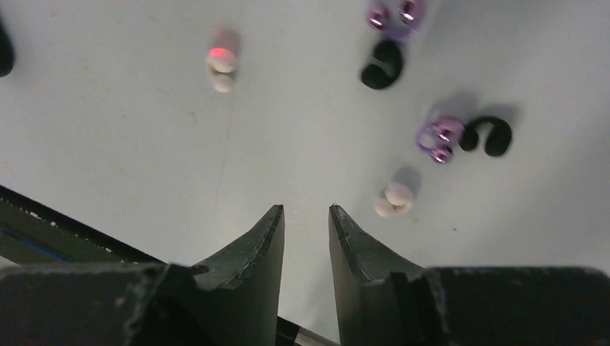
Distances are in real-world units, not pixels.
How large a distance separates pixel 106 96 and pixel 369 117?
213 millimetres

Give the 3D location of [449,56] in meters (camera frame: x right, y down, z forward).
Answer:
(0.078, -0.065, 0.169)

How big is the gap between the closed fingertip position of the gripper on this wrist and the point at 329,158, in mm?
76

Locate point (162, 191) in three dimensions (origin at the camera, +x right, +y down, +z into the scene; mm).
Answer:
(-134, 16, 284)

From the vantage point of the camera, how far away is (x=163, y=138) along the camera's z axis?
0.833 feet

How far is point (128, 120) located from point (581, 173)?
0.320 m

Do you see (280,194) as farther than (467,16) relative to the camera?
Yes

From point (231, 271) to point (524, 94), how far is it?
17.8cm

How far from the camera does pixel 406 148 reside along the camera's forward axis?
19.9cm

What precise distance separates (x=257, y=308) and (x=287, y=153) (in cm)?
16.3

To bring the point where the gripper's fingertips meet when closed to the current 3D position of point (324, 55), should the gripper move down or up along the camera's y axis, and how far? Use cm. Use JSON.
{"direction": "up", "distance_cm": 8.9}

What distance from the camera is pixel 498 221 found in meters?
0.204

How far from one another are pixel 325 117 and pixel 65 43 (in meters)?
0.213

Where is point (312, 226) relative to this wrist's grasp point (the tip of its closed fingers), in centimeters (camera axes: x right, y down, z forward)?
(0.5, 2.5, 10.2)

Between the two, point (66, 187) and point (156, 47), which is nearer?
point (156, 47)

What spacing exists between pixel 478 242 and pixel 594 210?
6.7 cm

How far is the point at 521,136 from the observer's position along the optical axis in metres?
0.176

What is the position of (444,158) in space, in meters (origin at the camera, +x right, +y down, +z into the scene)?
(0.083, -0.009, 0.187)

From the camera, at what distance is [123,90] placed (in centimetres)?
24.3

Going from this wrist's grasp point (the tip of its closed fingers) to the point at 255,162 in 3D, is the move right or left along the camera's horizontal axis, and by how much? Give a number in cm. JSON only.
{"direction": "left", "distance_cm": 3.9}

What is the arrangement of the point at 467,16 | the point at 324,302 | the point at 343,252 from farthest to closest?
1. the point at 324,302
2. the point at 467,16
3. the point at 343,252

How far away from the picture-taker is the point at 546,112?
0.167 m

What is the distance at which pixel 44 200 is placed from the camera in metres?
0.347

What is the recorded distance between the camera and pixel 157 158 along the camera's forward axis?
0.876 feet

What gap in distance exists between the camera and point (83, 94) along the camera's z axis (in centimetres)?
25.7

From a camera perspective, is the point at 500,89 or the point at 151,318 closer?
the point at 151,318

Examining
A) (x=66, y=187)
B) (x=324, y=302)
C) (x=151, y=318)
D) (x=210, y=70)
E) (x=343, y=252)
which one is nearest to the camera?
(x=151, y=318)
